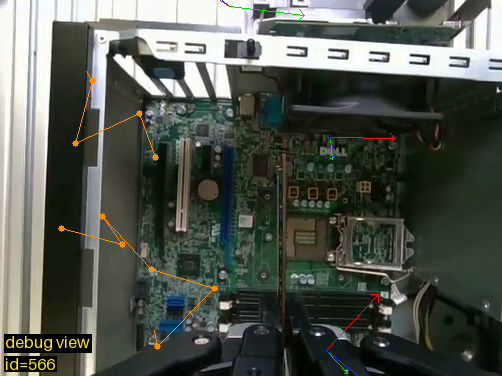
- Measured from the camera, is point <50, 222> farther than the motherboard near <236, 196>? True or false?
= False.
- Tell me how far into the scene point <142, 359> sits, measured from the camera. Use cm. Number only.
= 9.6
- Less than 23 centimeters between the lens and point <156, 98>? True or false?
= False.
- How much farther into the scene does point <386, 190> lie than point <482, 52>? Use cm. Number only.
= 15.5
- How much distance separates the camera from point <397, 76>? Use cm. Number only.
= 20.5
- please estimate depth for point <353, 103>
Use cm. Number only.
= 21.4
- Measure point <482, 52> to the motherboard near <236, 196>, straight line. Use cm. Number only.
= 22.6
